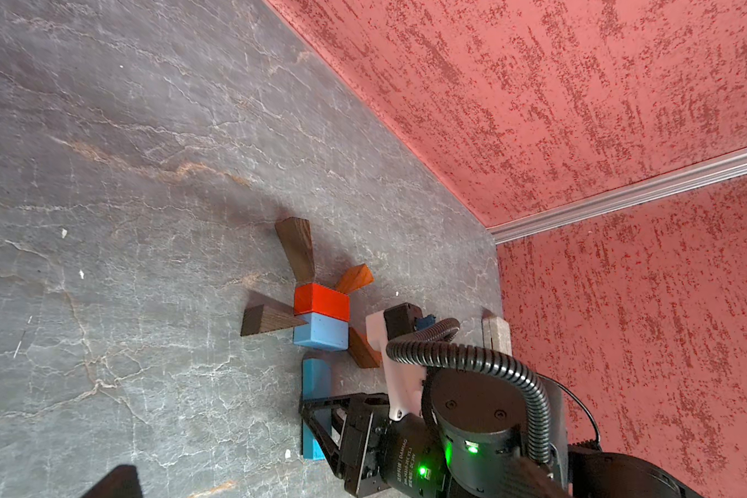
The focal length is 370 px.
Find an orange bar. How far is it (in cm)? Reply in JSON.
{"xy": [321, 300], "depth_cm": 39.5}
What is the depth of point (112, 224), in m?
0.286
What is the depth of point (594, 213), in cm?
85.4
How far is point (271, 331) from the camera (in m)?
0.375
